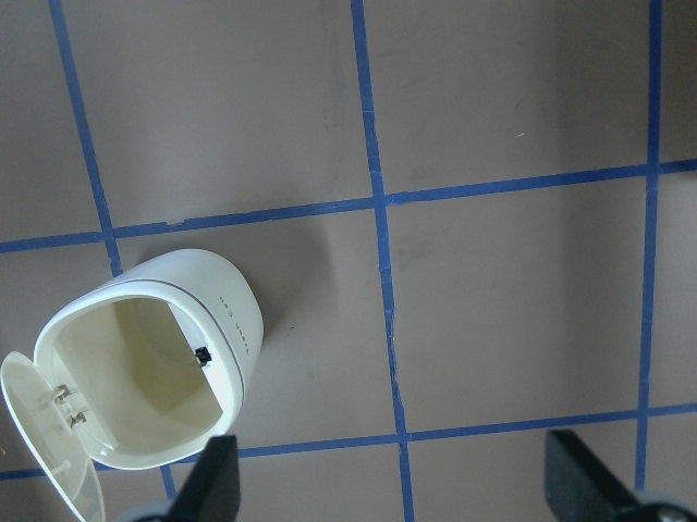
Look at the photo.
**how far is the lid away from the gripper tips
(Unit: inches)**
About 10.1 inches

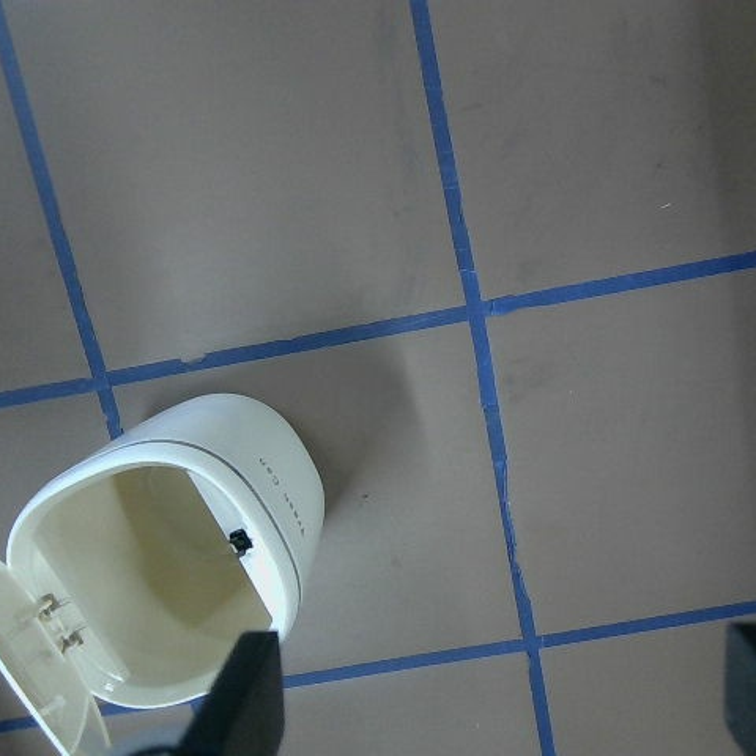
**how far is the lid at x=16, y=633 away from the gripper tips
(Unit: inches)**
About 10.7 inches

